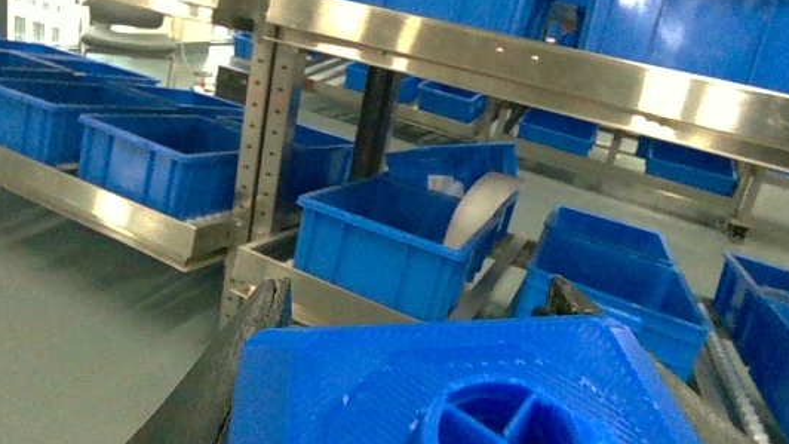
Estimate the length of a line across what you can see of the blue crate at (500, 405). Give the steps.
True span ≈ 4.8 cm
Endpoints: (233, 405), (677, 405)
Span in pixels = 677 - 233 = 444 px
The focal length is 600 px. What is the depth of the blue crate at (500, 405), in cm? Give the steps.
Depth = focal length * true span / span in pixels = 600 * 4.8 / 444 = 6.5 cm
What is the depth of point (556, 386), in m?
0.064
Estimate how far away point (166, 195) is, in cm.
140.5
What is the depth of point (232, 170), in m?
1.538
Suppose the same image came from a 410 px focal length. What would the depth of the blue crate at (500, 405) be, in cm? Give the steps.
Depth = focal length * true span / span in pixels = 410 * 4.8 / 444 = 4.4 cm
